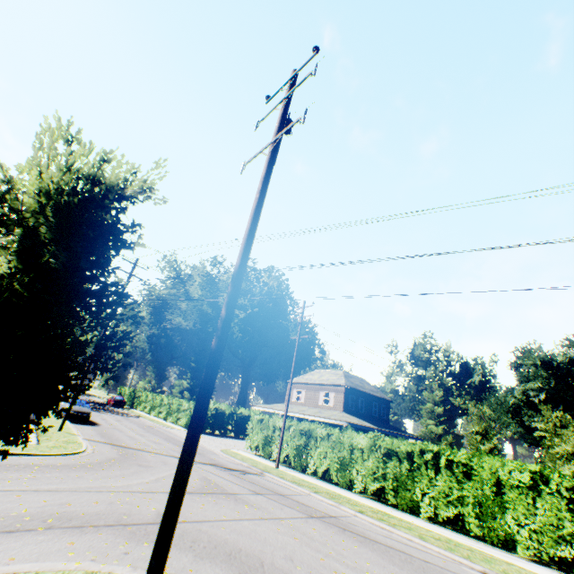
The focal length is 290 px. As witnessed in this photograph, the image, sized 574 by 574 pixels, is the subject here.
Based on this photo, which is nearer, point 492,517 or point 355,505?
point 492,517

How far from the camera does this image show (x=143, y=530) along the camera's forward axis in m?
7.15

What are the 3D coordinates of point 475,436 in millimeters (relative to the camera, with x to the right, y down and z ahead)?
(29540, 23365, 44906)

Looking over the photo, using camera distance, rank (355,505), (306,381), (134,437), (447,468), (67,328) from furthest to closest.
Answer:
(306,381), (134,437), (447,468), (355,505), (67,328)

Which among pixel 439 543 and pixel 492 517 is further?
pixel 492 517

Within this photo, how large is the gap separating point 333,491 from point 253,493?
206 inches

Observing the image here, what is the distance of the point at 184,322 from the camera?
64.3 meters

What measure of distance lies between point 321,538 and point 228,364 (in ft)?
229

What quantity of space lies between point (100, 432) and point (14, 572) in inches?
711

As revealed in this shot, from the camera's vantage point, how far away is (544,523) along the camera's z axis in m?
10.6

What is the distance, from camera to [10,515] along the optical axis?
21.9 ft

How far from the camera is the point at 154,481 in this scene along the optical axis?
11305 mm

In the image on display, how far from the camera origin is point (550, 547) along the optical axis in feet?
33.5

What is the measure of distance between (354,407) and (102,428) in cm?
2601

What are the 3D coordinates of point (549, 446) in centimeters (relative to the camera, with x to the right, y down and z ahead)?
(2444, 1483, 2673)

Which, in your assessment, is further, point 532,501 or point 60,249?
point 532,501

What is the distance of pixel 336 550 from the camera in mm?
8266

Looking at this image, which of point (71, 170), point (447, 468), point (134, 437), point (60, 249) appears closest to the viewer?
point (60, 249)

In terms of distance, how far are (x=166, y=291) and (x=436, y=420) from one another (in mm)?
72418

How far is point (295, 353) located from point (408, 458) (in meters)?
9.89

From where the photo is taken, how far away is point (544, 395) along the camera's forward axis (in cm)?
4697

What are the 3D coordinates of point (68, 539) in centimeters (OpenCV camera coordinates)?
(-465, 538, 612)

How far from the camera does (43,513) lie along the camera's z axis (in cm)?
705
